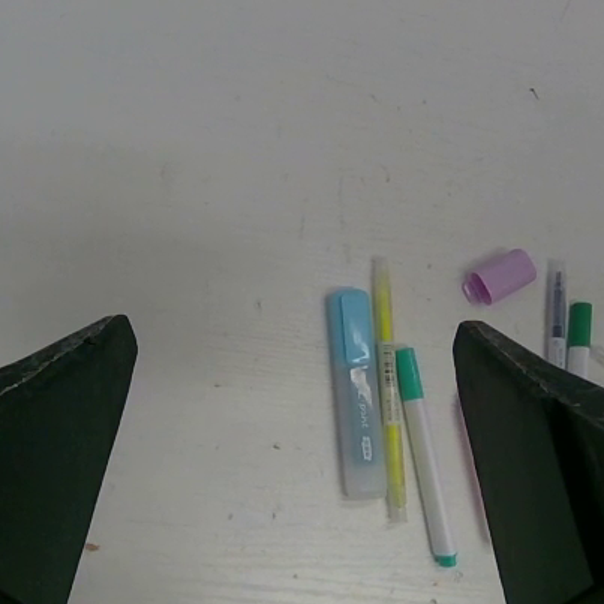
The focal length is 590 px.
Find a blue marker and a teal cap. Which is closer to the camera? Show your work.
Blue marker: at (348, 304), depth ≈ 34.5 cm
Teal cap: at (582, 312), depth ≈ 38.4 cm
Compare the depths: 34.5 < 38.4
Closer: blue marker
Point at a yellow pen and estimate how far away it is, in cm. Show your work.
Pixel: (391, 411)
Edges: (379, 258), (400, 521)
Apparent span = √((400 − 379)² + (521 − 258)²) = 264 px
True span ≈ 15.4 cm
Depth = focal length × true span / apparent span = 590 × 15.4 / 264 = 34.4 cm
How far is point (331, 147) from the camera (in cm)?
38.4
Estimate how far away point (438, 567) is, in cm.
32.8
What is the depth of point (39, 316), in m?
0.319
